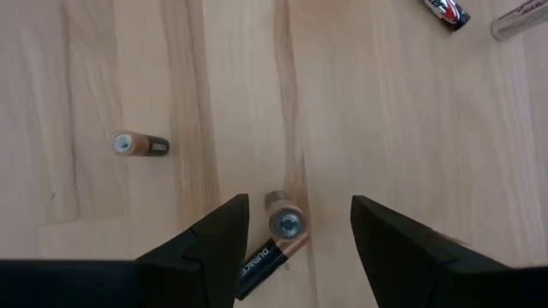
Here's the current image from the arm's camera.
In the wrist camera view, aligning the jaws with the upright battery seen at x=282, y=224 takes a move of 0.8 centimeters to the left and 0.3 centimeters down.
